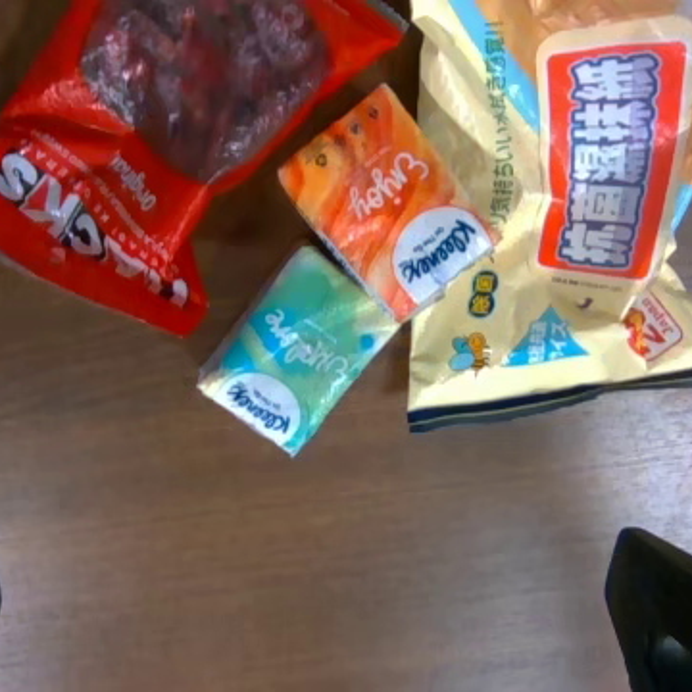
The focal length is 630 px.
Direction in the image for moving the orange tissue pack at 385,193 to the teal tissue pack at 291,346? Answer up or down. down
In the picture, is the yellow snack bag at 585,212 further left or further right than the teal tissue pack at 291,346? right
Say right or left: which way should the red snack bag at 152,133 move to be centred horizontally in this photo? right
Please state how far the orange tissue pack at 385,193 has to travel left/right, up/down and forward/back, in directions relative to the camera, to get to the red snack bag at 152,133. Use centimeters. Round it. left 8cm / up 2cm / back 0cm
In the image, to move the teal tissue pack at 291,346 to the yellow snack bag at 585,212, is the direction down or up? up
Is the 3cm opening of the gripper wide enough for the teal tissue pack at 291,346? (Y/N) N
